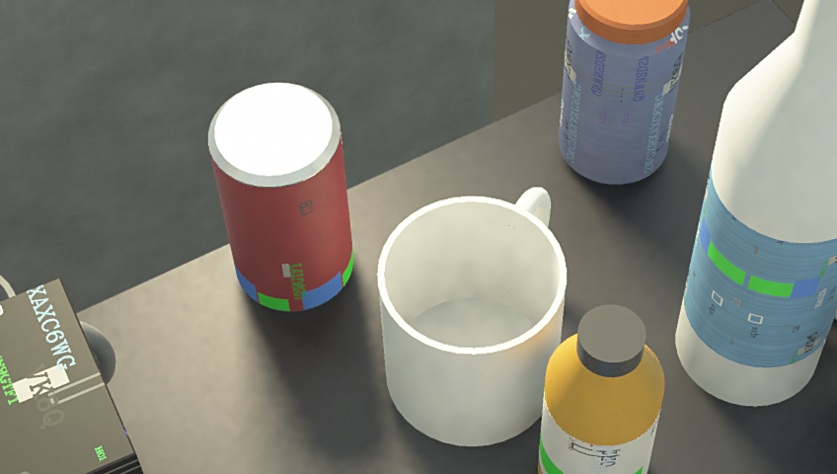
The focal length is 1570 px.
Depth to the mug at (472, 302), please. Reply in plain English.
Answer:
The estimated depth of the mug at (472, 302) from the camera is 858 millimetres.
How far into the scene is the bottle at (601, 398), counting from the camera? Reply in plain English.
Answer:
In camera coordinates, the bottle at (601, 398) has a depth of 703 millimetres.
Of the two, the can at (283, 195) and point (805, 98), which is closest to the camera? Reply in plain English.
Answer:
In this photo, of the can at (283, 195) and point (805, 98), the one closer to the camera is point (805, 98).
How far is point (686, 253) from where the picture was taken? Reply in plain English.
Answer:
Point (686, 253) sits 878 millimetres from the camera.
